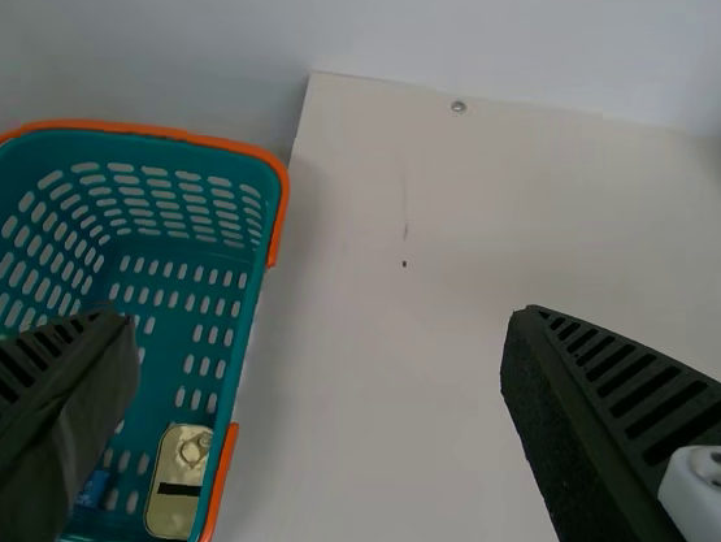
[INFO] the gold packet near (182, 481) camera depth: 18 in.
[INFO] the gold packet near (182, 481) / the surface at (702, 280) distance: 21 in.
[INFO] the surface at (57, 241) depth: 20 in.
[INFO] measured depth of the surface at (337, 133): 21 in.
[INFO] the surface at (509, 293) ↔ the surface at (1, 92) distance: 24 in.
[INFO] depth order the surface at (1, 92) vs the surface at (218, 459) - farther: The surface at (1, 92).
[INFO] the surface at (515, 48) camera range: 20 in.
[INFO] 3D dist the surface at (515, 48) to the surface at (57, 241): 20 in.
